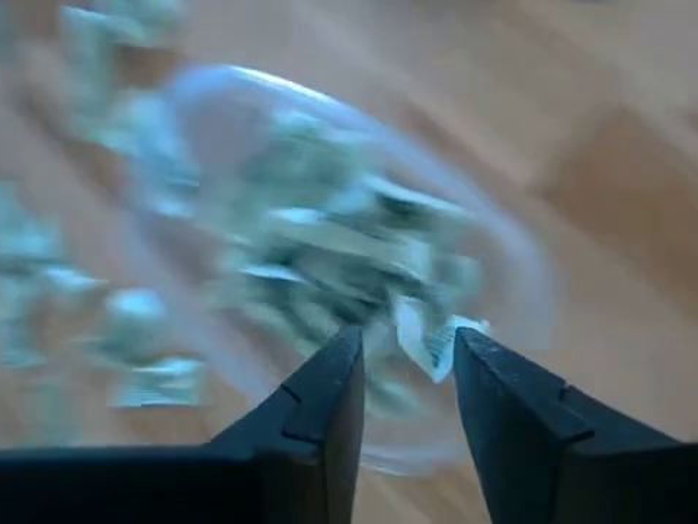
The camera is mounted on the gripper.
(1) Depth estimate for pixel (422, 106), please. No need to be exact. Reply in plain English.
Solution: From the viewpoint of this photo, pixel (422, 106) is 0.17 m away.
(2) Looking at this photo, what's the depth of pixel (499, 466)? No need to be exact. Reply in plain English.
Solution: From the lens, pixel (499, 466) is about 0.08 m away.
(3) closer one? pixel (266, 297) / pixel (544, 58)
Reply in plain English.
Solution: Between pixel (266, 297) and pixel (544, 58), the one that comes first in depth is pixel (544, 58).
